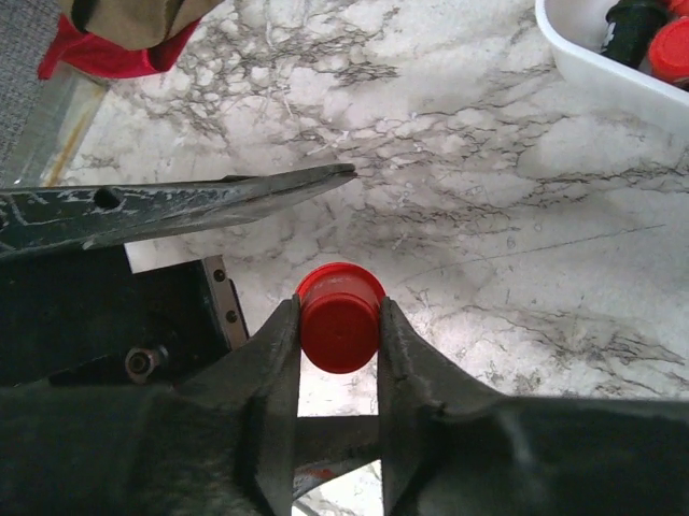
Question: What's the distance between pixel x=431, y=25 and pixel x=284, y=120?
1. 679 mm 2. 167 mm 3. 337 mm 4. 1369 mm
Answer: 2

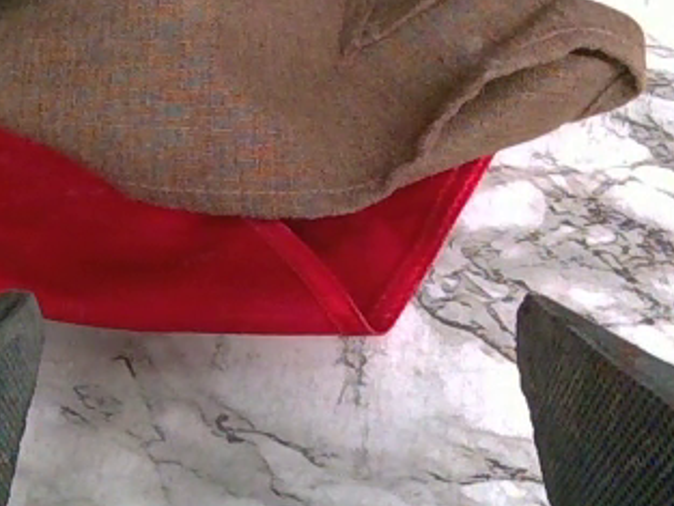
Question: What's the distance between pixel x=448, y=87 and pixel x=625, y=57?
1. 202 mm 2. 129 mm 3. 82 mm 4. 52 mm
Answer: 4

